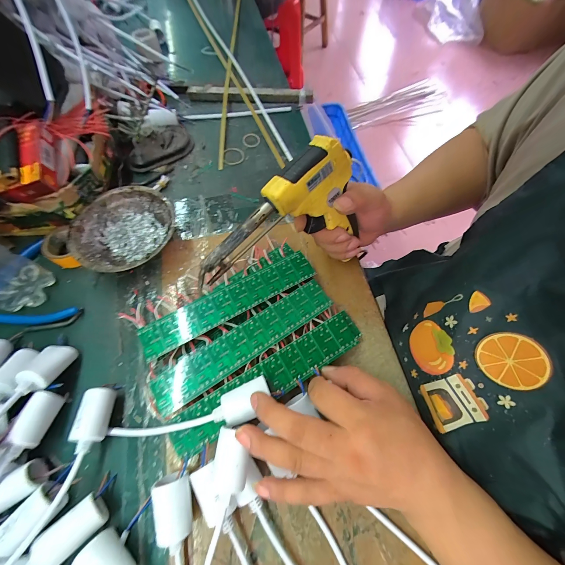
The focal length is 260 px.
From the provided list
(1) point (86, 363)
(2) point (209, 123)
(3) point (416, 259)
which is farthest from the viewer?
(2) point (209, 123)

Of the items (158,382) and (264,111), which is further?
(264,111)

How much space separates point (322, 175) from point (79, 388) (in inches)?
13.32

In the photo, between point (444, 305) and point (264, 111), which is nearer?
point (444, 305)

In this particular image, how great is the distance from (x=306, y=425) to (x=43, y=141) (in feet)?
1.391

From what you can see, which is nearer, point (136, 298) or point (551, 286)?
point (551, 286)

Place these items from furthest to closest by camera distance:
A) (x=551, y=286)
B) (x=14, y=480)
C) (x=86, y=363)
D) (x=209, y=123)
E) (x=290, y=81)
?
(x=290, y=81), (x=209, y=123), (x=86, y=363), (x=14, y=480), (x=551, y=286)

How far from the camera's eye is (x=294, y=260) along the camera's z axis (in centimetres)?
31.9

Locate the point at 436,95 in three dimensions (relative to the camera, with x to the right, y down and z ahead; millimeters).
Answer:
(1162, -1406, 1975)

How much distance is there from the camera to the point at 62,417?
27.3 cm

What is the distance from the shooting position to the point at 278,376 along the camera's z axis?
0.265 m

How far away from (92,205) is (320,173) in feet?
0.997

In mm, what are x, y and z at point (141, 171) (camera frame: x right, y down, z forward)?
(-224, -176, 418)

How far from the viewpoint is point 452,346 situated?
0.765ft

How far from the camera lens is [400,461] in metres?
0.192

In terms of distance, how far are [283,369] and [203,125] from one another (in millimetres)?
455

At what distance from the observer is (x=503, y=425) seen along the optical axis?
0.707 feet

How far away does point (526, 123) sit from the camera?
0.258 meters

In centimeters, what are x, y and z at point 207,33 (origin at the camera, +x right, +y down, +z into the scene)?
(-17.0, -56.5, 59.4)

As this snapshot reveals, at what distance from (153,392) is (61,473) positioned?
11.6cm

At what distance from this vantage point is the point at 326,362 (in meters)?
0.273

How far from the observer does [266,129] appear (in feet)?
1.532

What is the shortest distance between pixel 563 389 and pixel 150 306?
0.372 meters
